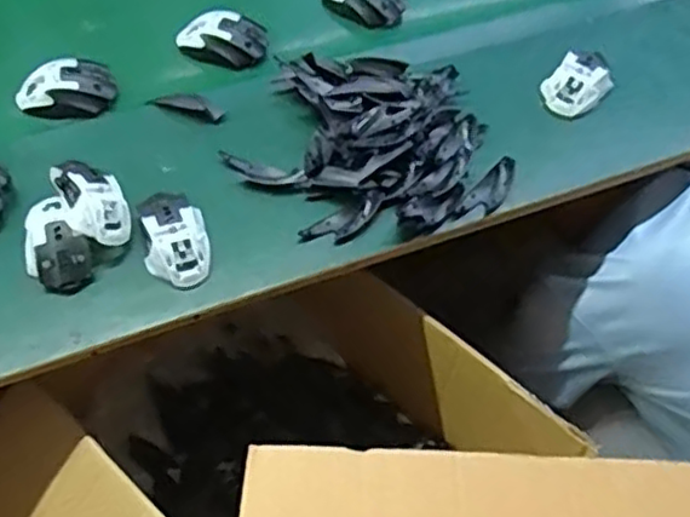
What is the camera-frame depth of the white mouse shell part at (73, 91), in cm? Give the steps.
Edges: (15, 94), (118, 91)
Actual size parallel to the image plane ≈ 12.3 cm
Size in the image = √((118 - 15)² + (94 - 91)²) = 103 px
Focal length ≈ 770 px
Depth = focal length · actual size / size in the image = 770 · 12.3 / 103 = 92.0 cm
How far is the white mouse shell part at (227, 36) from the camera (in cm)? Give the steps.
Edges: (177, 33), (266, 56)
Actual size parallel to the image plane ≈ 11.9 cm
Size in the image = √((266 - 177)² + (56 - 33)²) = 92 px
Depth = focal length · actual size / size in the image = 770 · 11.9 / 92 = 99.6 cm
